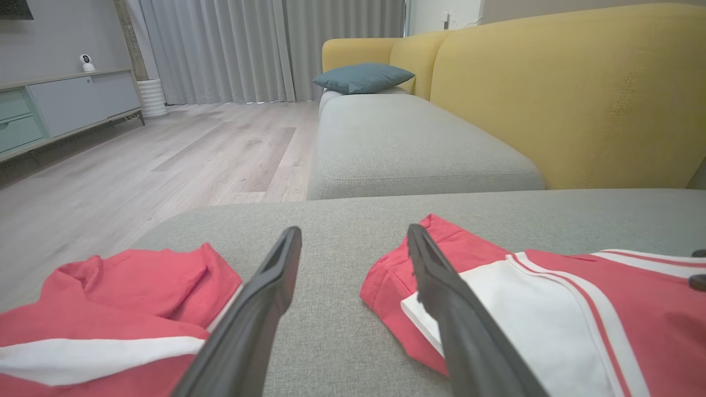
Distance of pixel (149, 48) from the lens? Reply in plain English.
It's 307.0 cm away.

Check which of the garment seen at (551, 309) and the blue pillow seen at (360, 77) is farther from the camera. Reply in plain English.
The more distant is the blue pillow.

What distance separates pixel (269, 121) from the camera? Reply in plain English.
Pixel (269, 121) sits about 255.6 cm away.

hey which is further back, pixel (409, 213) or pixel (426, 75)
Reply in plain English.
Probably pixel (426, 75).

